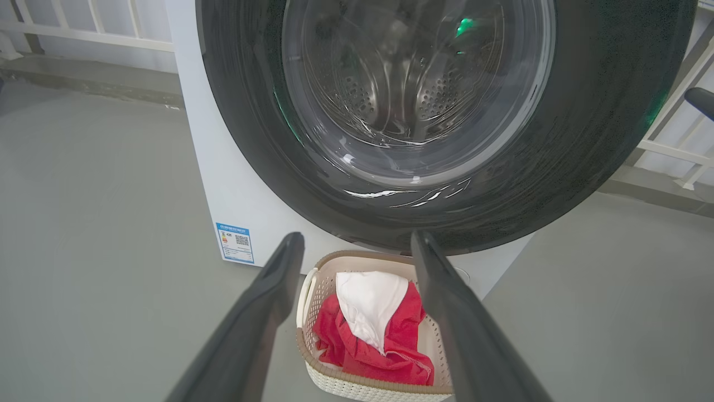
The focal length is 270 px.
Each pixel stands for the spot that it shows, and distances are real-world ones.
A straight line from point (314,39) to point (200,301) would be 51.8 cm long.
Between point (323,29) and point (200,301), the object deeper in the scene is point (200,301).
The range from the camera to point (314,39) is 35.7 cm.
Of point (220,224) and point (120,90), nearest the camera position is point (220,224).
